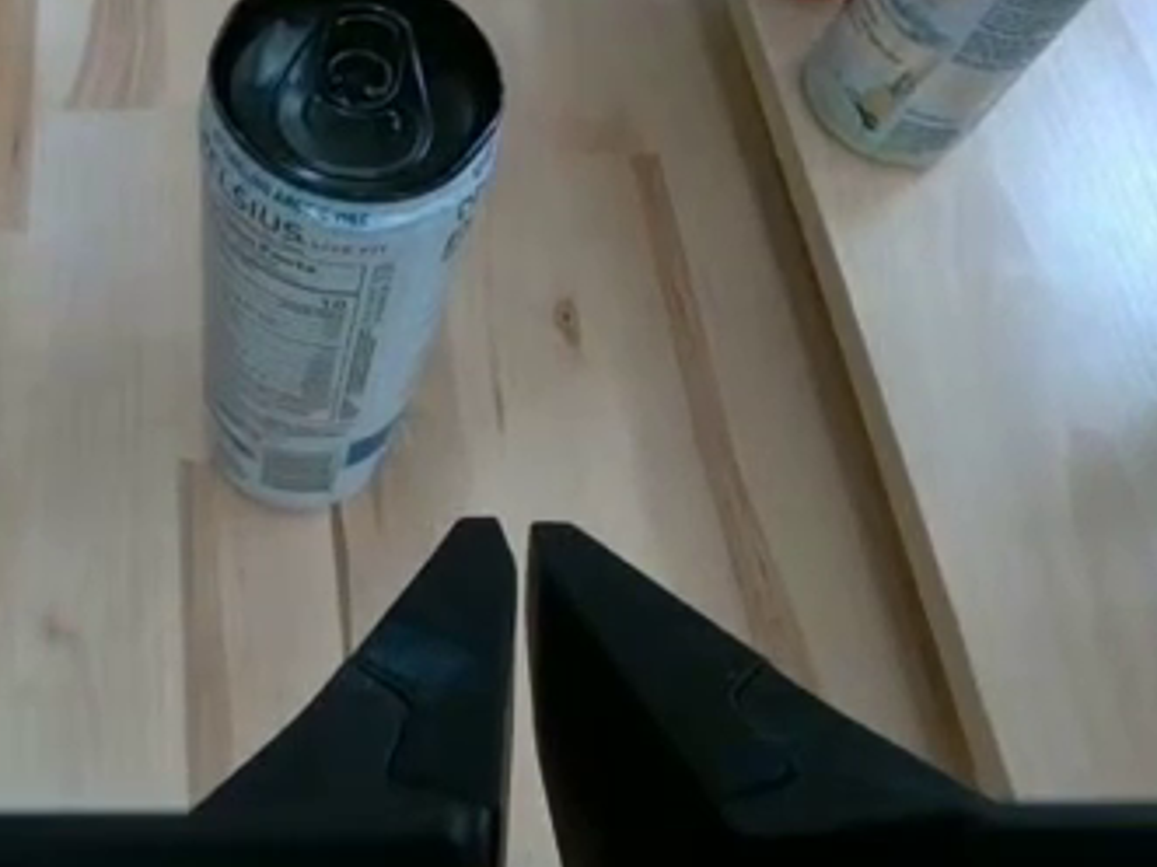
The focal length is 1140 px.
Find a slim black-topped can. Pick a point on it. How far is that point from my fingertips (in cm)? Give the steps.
Where the fingertips would meet: at (547, 580), depth ≈ 10.9 cm
Slim black-topped can: at (337, 221), depth ≈ 20.3 cm
Forward = object depth - fingertip depth = 20.3 - 10.9 = 9.4 cm
Right of the fingertips ≈ -2.8 cm
Down from the fingertips ≈ -4.8 cm
Straight-line distance = √(forward² + right² + down²) = √(9.4² + (-2.8)² + (-4.8)²) = 10.9 cm
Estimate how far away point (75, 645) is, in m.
0.305
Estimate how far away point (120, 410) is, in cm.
33.7
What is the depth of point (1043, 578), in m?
0.314
